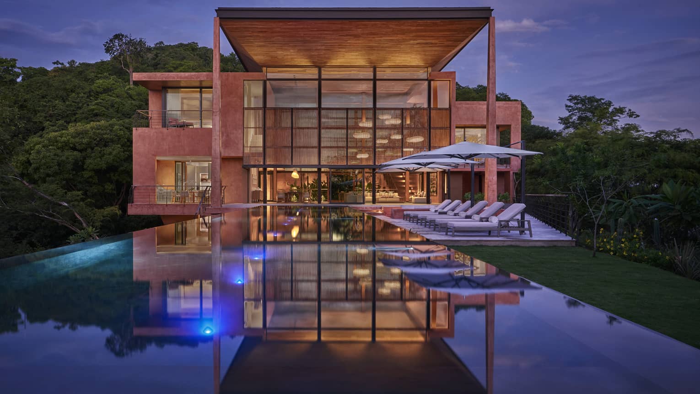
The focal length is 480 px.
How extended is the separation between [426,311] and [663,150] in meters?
31.0

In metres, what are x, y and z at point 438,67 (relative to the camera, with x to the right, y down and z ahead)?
(4.76, -6.97, 25.73)

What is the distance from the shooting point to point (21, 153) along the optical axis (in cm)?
2817

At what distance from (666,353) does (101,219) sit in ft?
97.7

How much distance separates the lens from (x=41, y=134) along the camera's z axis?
33469mm

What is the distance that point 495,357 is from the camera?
2320 millimetres

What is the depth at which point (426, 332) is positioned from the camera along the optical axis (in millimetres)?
2699

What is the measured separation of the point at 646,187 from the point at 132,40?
56923 millimetres

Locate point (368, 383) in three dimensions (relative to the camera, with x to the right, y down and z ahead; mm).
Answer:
(80, 788, 2016)

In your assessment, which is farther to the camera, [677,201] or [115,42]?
[115,42]

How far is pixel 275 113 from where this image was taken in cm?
2453

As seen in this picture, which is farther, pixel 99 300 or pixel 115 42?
pixel 115 42

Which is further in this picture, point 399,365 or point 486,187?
point 486,187

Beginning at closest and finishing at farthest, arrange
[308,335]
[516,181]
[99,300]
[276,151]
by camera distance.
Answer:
[308,335] → [99,300] → [276,151] → [516,181]

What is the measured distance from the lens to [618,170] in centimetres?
1922

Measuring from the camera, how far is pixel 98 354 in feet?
7.64

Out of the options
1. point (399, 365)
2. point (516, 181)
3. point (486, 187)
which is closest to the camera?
point (399, 365)

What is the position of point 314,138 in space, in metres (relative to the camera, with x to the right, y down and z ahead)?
(-1.83, -3.02, 24.58)

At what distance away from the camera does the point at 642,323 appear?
5172 millimetres

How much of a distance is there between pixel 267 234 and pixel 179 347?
6330 mm

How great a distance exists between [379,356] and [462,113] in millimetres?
23955

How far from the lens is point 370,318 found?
3033 millimetres

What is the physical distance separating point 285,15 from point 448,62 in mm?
10750
